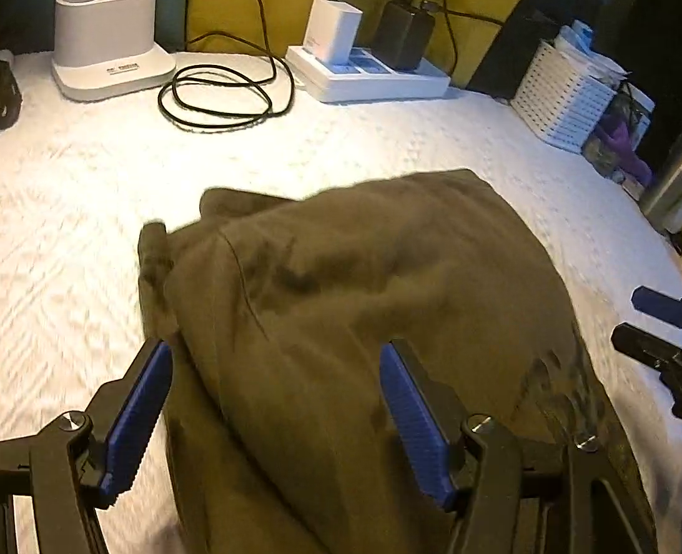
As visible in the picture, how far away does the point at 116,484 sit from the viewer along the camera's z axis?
63 millimetres

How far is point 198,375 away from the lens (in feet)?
0.453

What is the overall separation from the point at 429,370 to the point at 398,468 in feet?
0.173

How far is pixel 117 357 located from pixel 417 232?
16.2cm

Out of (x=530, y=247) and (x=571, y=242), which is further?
(x=571, y=242)

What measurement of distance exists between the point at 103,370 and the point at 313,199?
133 millimetres

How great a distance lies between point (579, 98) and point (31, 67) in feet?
1.993

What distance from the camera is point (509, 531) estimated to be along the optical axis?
52mm

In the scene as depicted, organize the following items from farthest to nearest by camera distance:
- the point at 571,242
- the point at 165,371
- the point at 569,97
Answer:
the point at 569,97 → the point at 571,242 → the point at 165,371

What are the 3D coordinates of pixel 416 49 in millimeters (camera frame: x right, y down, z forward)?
(86, -228, 338)

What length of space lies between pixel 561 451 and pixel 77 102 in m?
0.337

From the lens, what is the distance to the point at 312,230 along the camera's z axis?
0.182 meters

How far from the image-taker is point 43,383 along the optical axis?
11.9cm

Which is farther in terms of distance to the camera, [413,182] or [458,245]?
[413,182]

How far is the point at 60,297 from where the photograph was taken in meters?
0.142

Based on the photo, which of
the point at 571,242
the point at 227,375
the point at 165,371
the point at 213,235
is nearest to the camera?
the point at 165,371

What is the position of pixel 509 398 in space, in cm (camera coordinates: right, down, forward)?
(8.3, 5.9, 16.8)

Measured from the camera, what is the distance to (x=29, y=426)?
4.22 inches

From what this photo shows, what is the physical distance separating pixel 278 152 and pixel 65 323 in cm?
17.8

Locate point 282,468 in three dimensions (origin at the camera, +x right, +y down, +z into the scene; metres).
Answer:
(-0.018, 0.066, 0.120)

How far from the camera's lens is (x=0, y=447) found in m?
0.056

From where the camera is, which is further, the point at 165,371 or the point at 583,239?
the point at 583,239

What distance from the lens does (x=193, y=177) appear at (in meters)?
0.214
